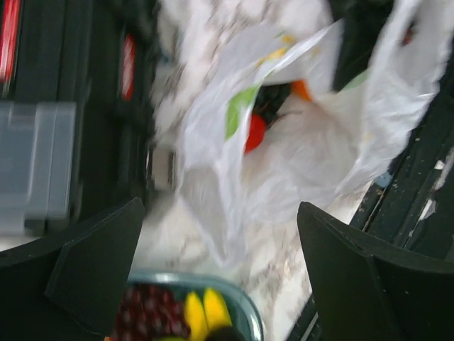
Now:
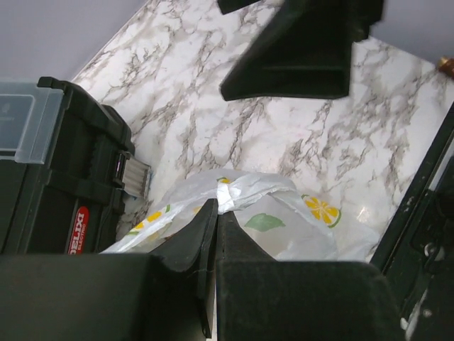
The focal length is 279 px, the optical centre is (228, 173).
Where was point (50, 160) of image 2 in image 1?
out of view
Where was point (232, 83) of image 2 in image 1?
moved
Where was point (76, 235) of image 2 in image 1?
[126, 67]
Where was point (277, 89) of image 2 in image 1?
moved
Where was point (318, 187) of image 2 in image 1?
hidden
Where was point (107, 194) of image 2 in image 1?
[149, 32]
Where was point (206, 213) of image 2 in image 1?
on the gripper
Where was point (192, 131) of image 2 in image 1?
out of view
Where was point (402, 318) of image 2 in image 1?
[439, 160]
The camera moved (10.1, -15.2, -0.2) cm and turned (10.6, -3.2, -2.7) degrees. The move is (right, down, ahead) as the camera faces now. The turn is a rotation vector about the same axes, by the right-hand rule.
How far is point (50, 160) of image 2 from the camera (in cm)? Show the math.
Match in image 1: out of view, so can't triangulate
Depth ≈ 33.2 cm
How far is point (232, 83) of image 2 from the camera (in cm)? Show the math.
Match in image 1: it moved, so can't triangulate
Depth ≈ 17.2 cm
